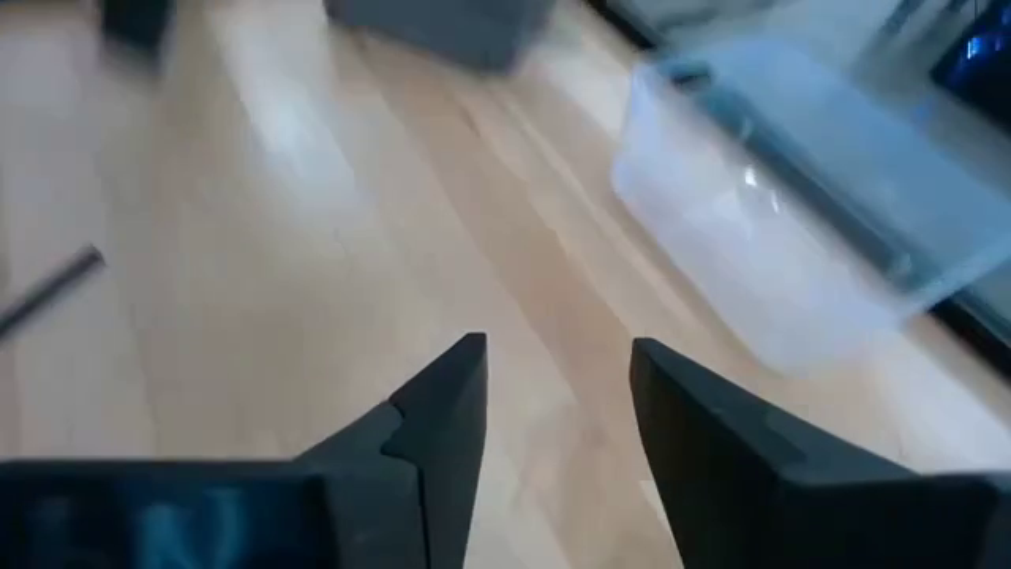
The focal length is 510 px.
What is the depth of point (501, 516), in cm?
22.8
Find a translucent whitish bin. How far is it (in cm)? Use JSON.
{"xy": [913, 260], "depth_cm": 32.3}
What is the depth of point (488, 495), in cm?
23.2
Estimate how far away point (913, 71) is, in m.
2.193
